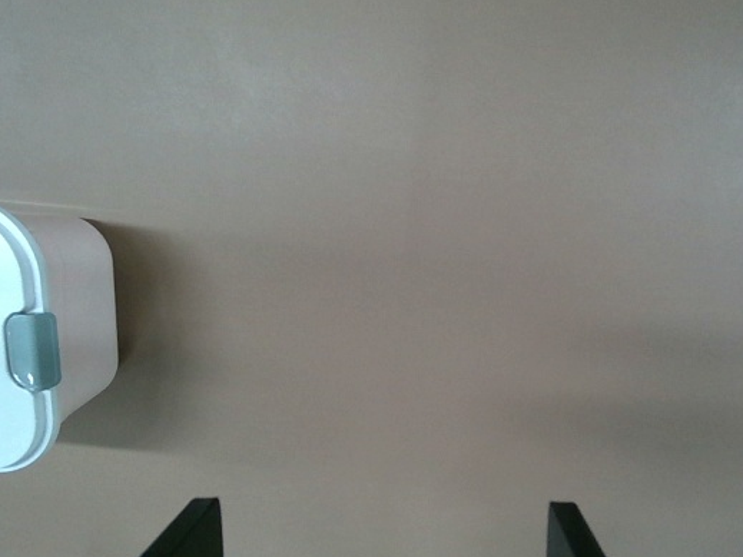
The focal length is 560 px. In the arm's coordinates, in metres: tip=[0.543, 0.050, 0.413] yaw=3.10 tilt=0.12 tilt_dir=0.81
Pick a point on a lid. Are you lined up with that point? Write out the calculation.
Lid: at (12, 327)
Going straight down, the gripper lands at: (444, 290)
Gap right in the image: about -0.330 m
Gap up in the image: about -0.002 m
Image right, in the arm's axes = (cos(yaw), sin(yaw)) = (cos(3.10), sin(3.10)) = (-0.999, 0.042)
Image up, in the arm's axes = (-sin(yaw), cos(yaw)) = (-0.042, -0.999)
Move = gap right * image right + gap up * image up = -0.330 * (-0.999, 0.042) + (-0.002) * (-0.042, -0.999) = (0.330, -0.012) m
New position = tip + move = (0.543, 0.050) + (0.330, -0.012) = (0.873, 0.038) m
Length of the move = sqrt(0.330^2 + (-0.012)^2) = 0.330 m
Lined up (within 0.02 m)? 0.330 >= 0.02, so no
